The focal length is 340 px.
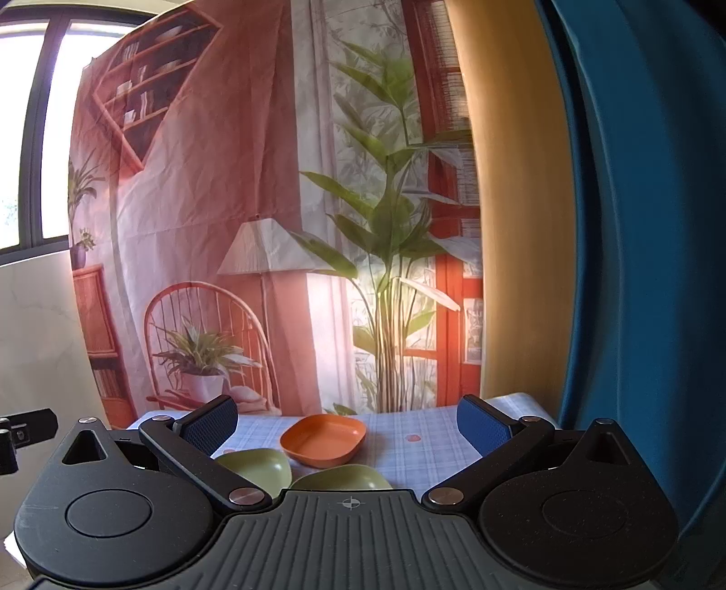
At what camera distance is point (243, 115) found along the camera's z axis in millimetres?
677

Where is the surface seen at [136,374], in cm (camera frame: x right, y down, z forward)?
(-66.4, 17.8, 90.8)

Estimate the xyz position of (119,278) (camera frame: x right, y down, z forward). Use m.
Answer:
(-0.671, -0.113, 0.831)

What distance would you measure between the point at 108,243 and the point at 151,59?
0.581 metres

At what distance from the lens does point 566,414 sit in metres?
0.715

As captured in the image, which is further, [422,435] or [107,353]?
[107,353]

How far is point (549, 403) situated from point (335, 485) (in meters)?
0.632

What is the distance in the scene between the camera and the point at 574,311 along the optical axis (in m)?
0.671

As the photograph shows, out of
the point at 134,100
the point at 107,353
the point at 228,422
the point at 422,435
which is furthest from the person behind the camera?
the point at 107,353

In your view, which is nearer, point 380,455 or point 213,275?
point 380,455

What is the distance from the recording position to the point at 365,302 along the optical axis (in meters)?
0.745

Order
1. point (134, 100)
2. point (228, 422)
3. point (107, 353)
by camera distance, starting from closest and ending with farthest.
1. point (228, 422)
2. point (134, 100)
3. point (107, 353)

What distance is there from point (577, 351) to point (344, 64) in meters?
0.863

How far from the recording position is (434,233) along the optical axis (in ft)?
2.245

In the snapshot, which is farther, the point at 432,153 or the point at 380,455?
the point at 432,153

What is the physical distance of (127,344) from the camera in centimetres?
88.6

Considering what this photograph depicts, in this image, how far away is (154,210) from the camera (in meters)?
0.766

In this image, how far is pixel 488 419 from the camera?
0.108 meters

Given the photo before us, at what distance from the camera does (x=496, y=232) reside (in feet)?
2.329

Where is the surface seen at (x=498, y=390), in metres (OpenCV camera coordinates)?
(0.367, 0.180, 0.759)

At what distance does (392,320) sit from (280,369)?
0.985 feet

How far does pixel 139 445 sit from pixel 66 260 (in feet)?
4.350

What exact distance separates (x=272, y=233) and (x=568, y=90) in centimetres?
78.0
